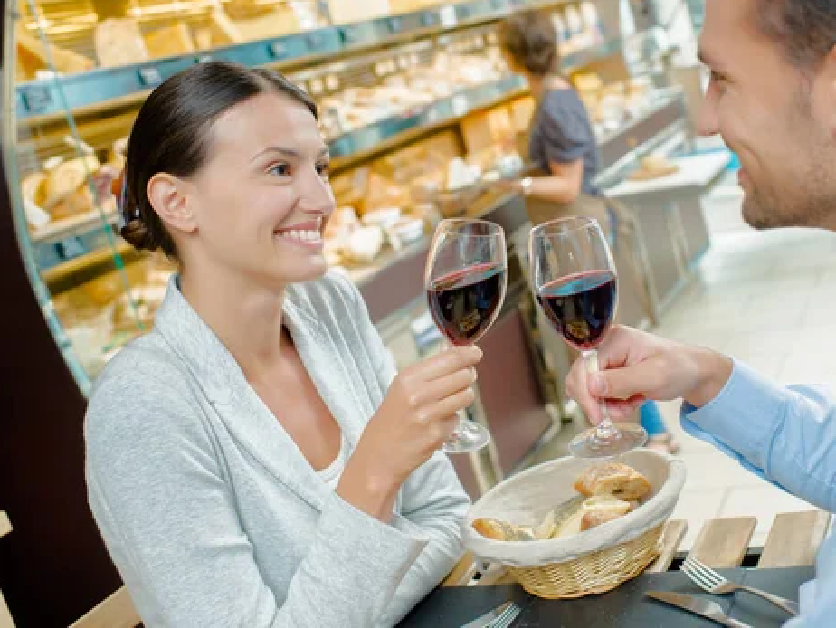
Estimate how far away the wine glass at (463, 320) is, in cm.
143.9
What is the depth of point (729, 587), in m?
1.23
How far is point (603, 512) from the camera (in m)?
1.34
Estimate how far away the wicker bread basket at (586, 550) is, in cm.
129.6
